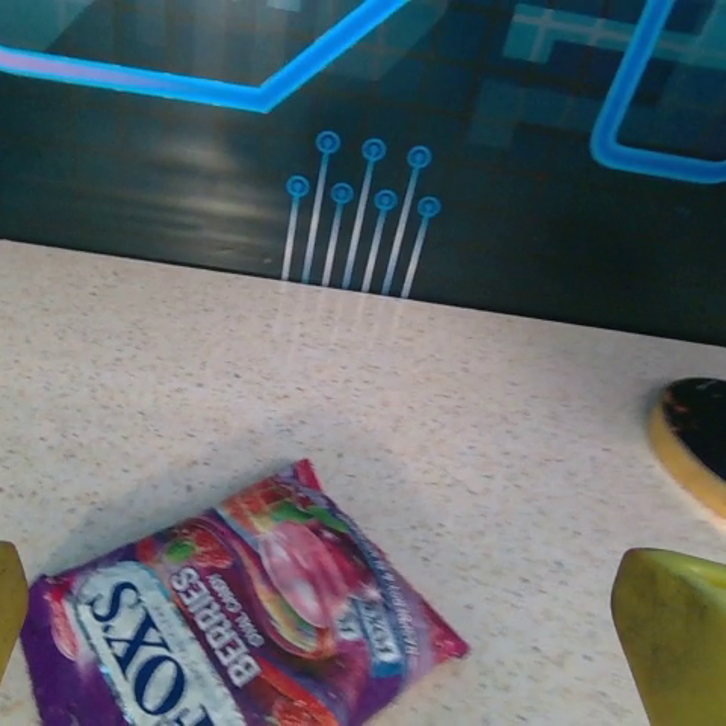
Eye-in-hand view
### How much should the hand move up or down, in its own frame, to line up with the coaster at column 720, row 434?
15.9 cm down.

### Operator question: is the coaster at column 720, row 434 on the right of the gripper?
Yes.

